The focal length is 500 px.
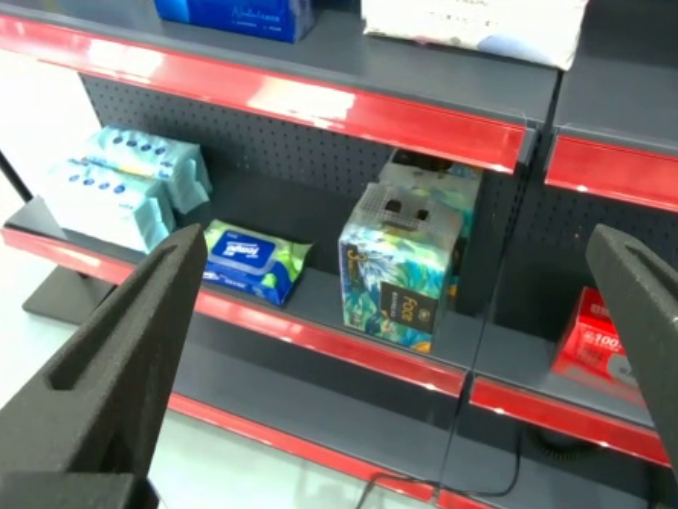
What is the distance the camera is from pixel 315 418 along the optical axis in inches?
40.13

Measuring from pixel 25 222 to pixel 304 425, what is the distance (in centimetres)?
64.3

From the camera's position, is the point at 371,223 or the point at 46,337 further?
the point at 46,337

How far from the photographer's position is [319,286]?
783 mm

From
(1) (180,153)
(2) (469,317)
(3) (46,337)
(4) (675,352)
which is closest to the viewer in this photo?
(4) (675,352)

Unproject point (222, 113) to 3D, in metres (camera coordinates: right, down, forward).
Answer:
(-0.209, -0.254, 0.916)

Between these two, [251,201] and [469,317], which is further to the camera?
[251,201]

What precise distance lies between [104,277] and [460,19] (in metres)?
0.70

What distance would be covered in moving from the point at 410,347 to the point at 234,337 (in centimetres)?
54.9

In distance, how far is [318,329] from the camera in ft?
2.42

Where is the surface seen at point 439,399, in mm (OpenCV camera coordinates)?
(213, 307, 1037)

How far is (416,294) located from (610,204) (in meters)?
0.36

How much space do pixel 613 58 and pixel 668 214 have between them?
1.177ft

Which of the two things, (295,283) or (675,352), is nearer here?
(675,352)

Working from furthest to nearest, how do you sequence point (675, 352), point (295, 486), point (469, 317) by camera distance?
1. point (295, 486)
2. point (469, 317)
3. point (675, 352)

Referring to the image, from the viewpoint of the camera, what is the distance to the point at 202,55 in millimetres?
478

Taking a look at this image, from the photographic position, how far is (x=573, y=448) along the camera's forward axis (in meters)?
0.96

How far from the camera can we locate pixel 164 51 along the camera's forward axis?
48.9cm

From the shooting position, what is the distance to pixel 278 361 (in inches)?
43.25

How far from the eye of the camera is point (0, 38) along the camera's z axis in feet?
1.83

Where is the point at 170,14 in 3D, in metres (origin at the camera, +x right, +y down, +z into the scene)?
(-0.172, -0.246, 0.521)

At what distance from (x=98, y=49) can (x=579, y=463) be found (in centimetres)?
104.2

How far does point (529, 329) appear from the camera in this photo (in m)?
0.73
